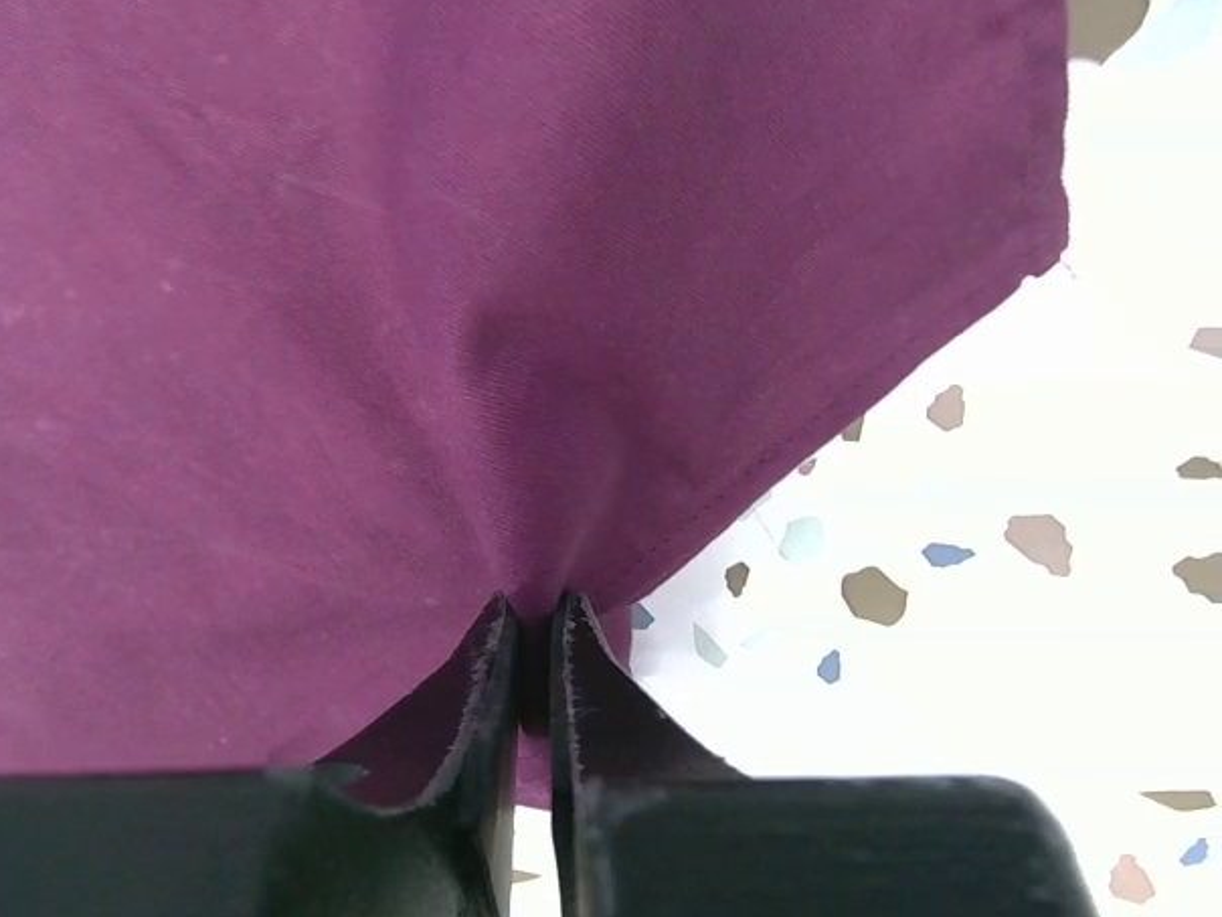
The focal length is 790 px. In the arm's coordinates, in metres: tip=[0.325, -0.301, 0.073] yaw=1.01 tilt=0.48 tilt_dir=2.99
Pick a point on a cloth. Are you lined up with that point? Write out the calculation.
Cloth: at (338, 288)
Going straight down, the gripper lands at: (558, 571)
Error right in the image ≈ -0.051 m
Error up in the image ≈ 0.051 m
Image right, in the arm's axes = (cos(yaw), sin(yaw)) = (cos(1.01), sin(1.01)) = (0.532, 0.847)
Image up, in the arm's axes = (-sin(yaw), cos(yaw)) = (-0.847, 0.532)
Move = error right * image right + error up * image up = -0.051 * (0.532, 0.847) + 0.051 * (-0.847, 0.532) = (-0.070, -0.016) m
Target = tip + move = (0.325, -0.301) + (-0.070, -0.016) = (0.255, -0.317) m
Distance to move = sqrt((-0.070)^2 + (-0.016)^2) = 0.072 m
Lined up (within 0.02 m)? 0.072 >= 0.02, so no
